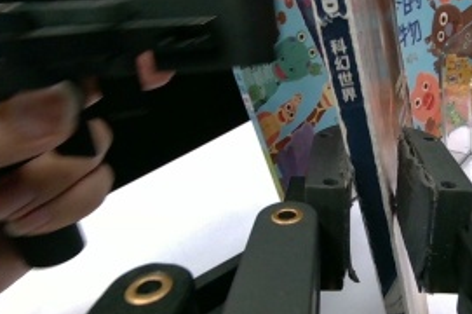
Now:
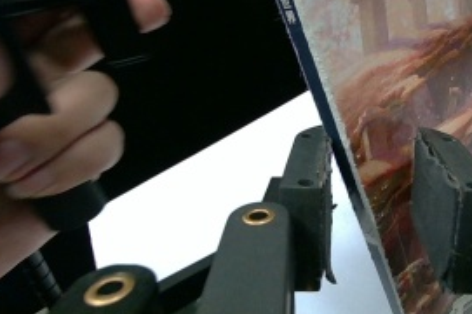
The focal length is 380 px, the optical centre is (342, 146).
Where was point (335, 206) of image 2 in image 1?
hidden
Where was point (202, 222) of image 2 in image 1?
[109, 263]
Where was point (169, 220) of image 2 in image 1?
[72, 262]
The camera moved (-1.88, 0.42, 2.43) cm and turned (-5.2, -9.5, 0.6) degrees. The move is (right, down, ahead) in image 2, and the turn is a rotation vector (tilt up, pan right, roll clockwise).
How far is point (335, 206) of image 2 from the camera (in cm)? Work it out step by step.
Match in image 1: hidden, so can't triangulate
Depth ≈ 30.2 cm
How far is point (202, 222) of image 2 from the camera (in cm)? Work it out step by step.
Match in image 1: (109, 263)
Lens distortion: small
Without the rotation = (109, 263) rotated by (5.2, 9.5, -0.6) degrees = (193, 220)
Parallax in x = 193 − 202 = -9 px, too small to triangulate
Depth ≈ 33.4 cm
